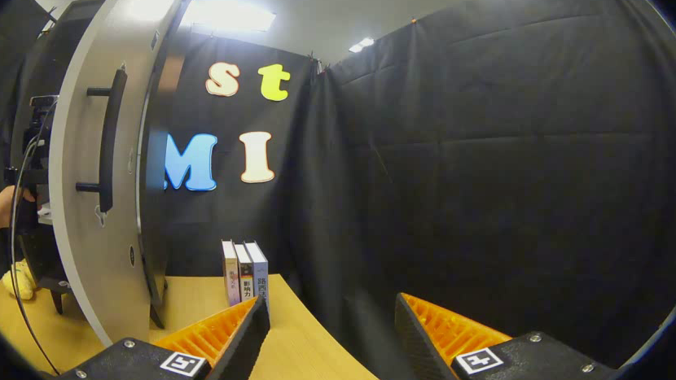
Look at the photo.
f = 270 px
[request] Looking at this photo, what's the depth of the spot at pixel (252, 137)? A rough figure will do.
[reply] 39 in.
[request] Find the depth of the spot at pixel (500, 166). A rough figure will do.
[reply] 19 in.
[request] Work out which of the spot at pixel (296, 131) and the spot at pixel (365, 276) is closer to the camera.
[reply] The spot at pixel (365, 276).
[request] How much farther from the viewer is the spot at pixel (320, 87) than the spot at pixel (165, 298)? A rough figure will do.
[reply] 23 in.
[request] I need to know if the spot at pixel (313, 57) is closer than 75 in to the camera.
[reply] Yes.
